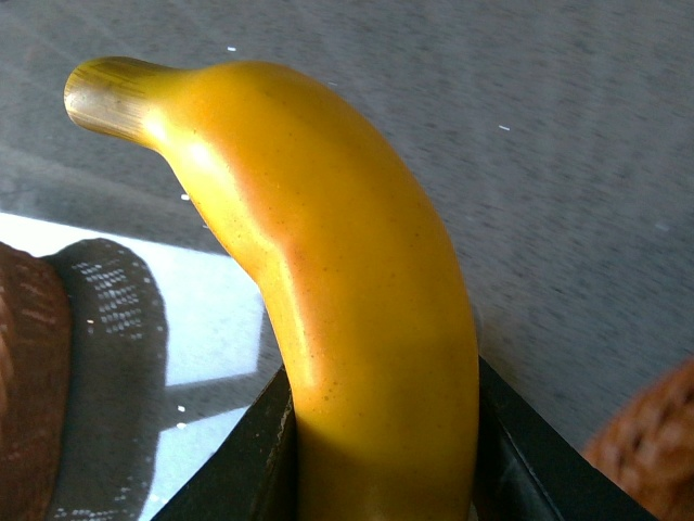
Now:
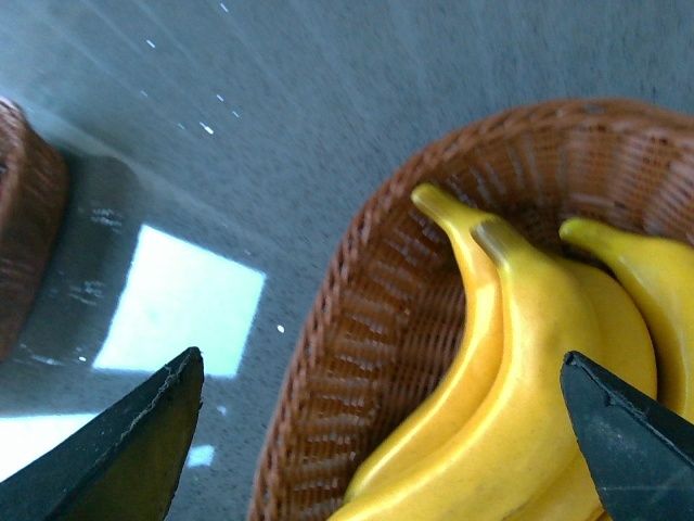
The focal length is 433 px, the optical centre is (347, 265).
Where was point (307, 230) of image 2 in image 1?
hidden
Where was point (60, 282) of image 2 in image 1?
[89, 441]
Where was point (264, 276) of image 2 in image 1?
hidden
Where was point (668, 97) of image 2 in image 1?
out of view
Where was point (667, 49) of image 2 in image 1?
out of view
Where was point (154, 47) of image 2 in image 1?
hidden
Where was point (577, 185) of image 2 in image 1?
out of view
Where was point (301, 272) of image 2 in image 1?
hidden
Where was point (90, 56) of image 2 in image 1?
[64, 127]
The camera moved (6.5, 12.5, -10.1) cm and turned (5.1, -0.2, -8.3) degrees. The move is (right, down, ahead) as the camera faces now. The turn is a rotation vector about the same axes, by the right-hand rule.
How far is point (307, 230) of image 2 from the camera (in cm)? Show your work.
In image 1: hidden, so can't triangulate
Estimated depth ≈ 33.9 cm
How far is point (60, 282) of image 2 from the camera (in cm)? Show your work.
In image 1: (89, 441)
Lens distortion: small
Corrected for the turn = (89, 441) rotated by (-5.1, 0.2, 8.3) degrees = (55, 446)
Parallax in y = 446 - 282 = 164 px
Pixels from centre = 446 - 265 = 181 px
Depth = (focal length * move down - pixels from centre * move ahead) / parallax = (433 * 12.5 - 181 * (-10.1)) / 164 = (5412.5 - (-1828.1)) / 164 = 7240.6 / 164 = 44.2 cm
